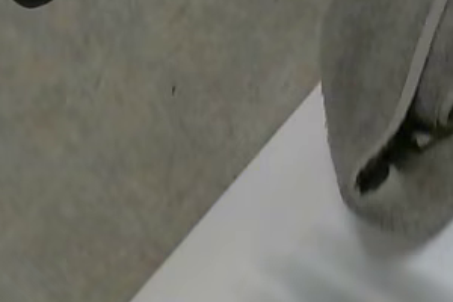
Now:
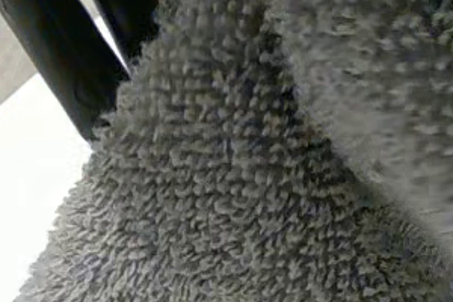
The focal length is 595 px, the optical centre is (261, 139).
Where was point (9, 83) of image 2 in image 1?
[201, 201]
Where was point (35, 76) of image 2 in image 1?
[230, 189]
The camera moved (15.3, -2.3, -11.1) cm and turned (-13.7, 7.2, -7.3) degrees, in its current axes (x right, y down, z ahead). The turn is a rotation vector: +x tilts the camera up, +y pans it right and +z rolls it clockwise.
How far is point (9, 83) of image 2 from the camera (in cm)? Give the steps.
Match in image 1: (201, 201)
Lens distortion: small
With the camera's turn undone = (201, 201) rotated by (13.7, -7.2, 7.3) degrees = (125, 45)
Parallax in x = 125 - 9 = 116 px
Pixels from centre = 125 - 261 = -136 px
Depth = (focal length * move right - pixels from centre * move ahead) / parallax = (595 * 15.3 - (-136) * (-11.1)) / 116 = (9103.5 - 1509.6) / 116 = 7593.9 / 116 = 65.5 cm
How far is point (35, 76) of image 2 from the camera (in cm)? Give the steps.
Match in image 1: (230, 189)
Lens distortion: small
With the camera's turn undone = (230, 189) rotated by (13.7, -7.2, 7.3) degrees = (156, 36)
Parallax in x = 156 - 35 = 121 px
Pixels from centre = 156 - 261 = -105 px
Depth = (focal length * move right - pixels from centre * move ahead) / parallax = (595 * 15.3 - (-105) * (-11.1)) / 121 = (9103.5 - 1165.5) / 121 = 7938 / 121 = 65.6 cm
